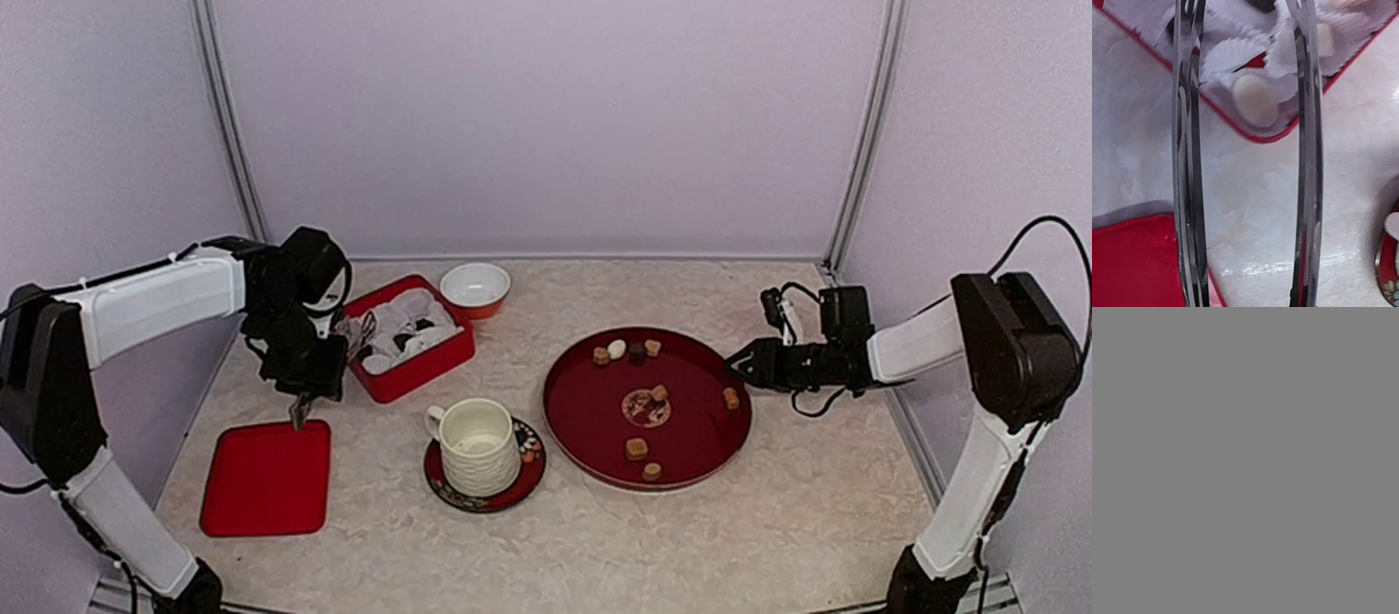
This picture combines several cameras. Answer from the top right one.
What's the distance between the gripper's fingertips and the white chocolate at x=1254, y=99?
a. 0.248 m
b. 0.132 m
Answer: b. 0.132 m
